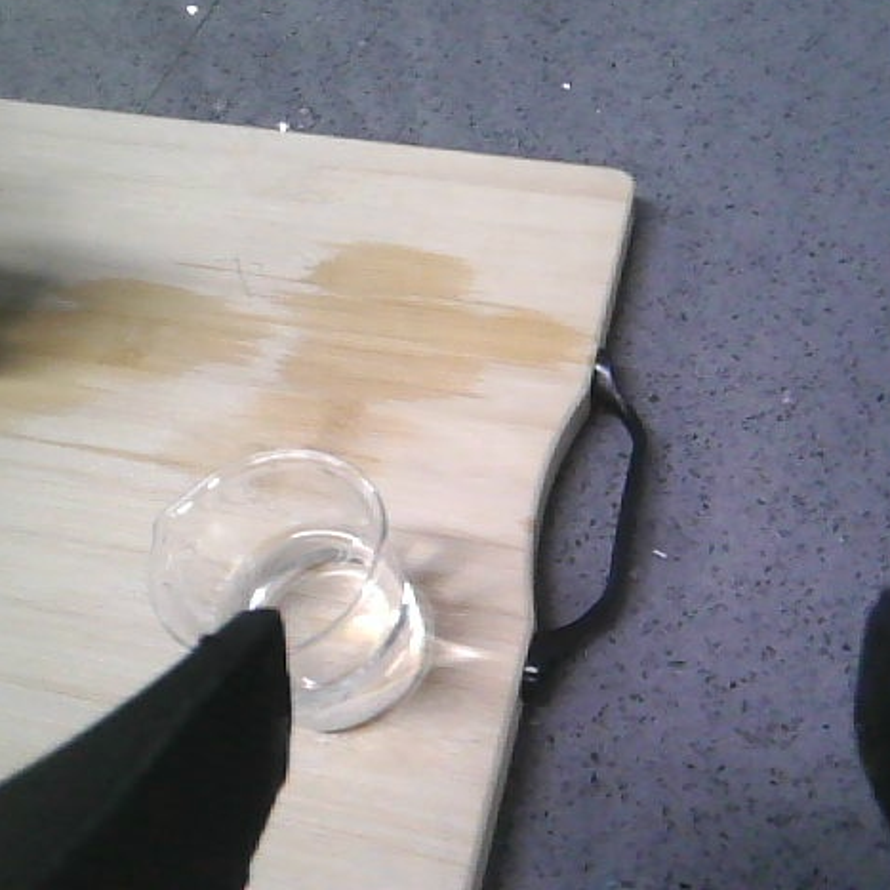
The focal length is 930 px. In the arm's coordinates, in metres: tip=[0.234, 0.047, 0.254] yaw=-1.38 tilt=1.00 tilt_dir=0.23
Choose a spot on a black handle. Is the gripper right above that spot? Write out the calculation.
Black handle: pixel (557, 643)
Spot straight below the gripper: (625, 881)
Gap right in the image ≈ -0.014 m
Gap up in the image ≈ 0.055 m
Image right, in the arm's axes = (cos(yaw), sin(yaw)) = (cos(-1.38), sin(-1.38)) = (0.190, -0.982)
Image up, in the arm's axes = (-sin(yaw), cos(yaw)) = (0.982, 0.190)
Move = gap right × image right + gap up × image up = -0.014 × (0.190, -0.982) + 0.055 × (0.982, 0.190) = (0.051, 0.024) m
New position = tip + move = (0.234, 0.047) + (0.051, 0.024) = (0.285, 0.071) m
Length of the move = √(0.051² + 0.024²) = 0.056 m
Lined up (within 0.02 m)? 0.056 ≥ 0.02, so no
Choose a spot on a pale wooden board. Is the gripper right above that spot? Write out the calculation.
Pale wooden board: pixel (204, 294)
Spot straight below the gripper: (625, 881)
Gap right in the image ≈ -0.130 m
Gap up in the image ≈ 0.178 m
Image right, in the arm's axes = (cos(yaw), sin(yaw)) = (cos(-1.38), sin(-1.38)) = (0.190, -0.982)
Image up, in the arm's axes = (-sin(yaw), cos(yaw)) = (0.982, 0.190)
Move = gap right × image right + gap up × image up = -0.130 × (0.190, -0.982) + 0.178 × (0.982, 0.190) = (0.150, 0.161) m
New position = tip + move = (0.234, 0.047) + (0.150, 0.161) = (0.384, 0.208) m
Length of the move = √(0.150² + 0.161²) = 0.220 m
Lined up (within 0.02 m)? 0.220 ≥ 0.02, so no
